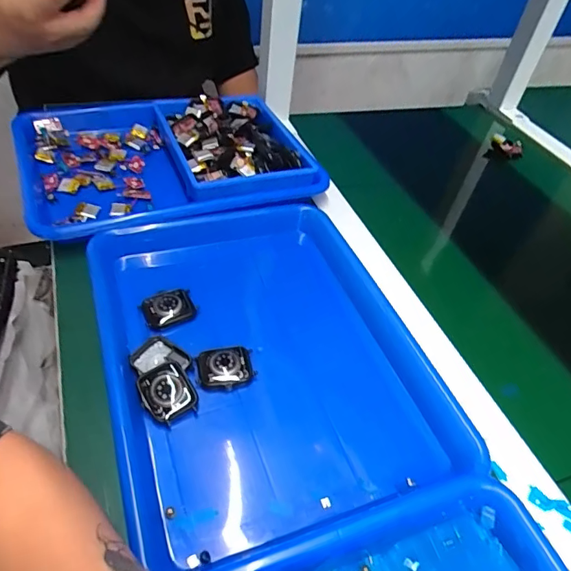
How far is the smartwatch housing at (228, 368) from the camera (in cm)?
36.1
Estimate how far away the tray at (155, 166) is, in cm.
53.9
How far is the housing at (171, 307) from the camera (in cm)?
40.0
